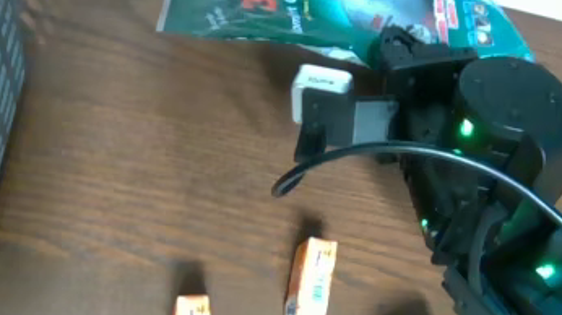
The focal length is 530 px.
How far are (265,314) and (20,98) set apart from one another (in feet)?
0.968

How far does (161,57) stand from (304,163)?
221 millimetres

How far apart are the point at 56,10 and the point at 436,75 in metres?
0.360

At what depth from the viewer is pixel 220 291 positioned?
468 millimetres

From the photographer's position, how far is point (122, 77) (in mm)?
507

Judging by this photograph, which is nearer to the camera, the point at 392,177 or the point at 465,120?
the point at 465,120

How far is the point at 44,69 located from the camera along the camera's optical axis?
1.609ft

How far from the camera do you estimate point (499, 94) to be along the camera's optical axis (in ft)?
0.921

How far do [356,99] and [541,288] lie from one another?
172mm

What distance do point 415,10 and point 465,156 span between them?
0.243 meters

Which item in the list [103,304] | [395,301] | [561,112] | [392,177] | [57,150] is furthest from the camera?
[392,177]

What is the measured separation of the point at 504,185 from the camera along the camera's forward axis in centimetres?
28.4

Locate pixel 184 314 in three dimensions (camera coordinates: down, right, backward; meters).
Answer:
(0.123, -0.076, -0.405)

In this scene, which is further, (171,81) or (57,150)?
(171,81)

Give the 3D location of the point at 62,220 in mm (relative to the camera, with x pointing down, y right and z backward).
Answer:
(55, -190, -453)

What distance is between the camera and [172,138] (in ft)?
1.644

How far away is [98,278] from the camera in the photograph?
445 mm

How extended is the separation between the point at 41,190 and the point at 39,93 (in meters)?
0.091

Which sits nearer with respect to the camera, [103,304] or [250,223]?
[103,304]

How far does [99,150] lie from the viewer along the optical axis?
0.480 meters

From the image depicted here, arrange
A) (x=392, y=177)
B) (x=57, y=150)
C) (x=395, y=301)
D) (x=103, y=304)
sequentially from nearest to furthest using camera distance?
1. (x=103, y=304)
2. (x=57, y=150)
3. (x=395, y=301)
4. (x=392, y=177)

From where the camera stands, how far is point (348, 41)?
46.0cm

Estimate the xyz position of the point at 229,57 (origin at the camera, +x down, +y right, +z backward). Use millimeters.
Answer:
(-99, -52, -543)
